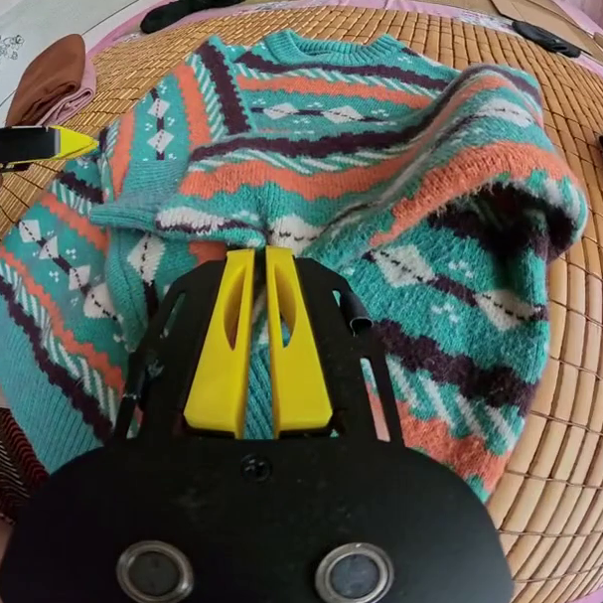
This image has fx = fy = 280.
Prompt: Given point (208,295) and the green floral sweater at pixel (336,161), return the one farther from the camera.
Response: green floral sweater at pixel (336,161)

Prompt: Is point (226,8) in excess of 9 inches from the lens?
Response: yes

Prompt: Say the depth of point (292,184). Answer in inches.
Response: 7.5

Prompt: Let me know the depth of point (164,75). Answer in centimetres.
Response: 36.6

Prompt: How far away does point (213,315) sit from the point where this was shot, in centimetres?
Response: 8.5

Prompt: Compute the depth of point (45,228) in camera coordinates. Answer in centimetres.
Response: 22.5

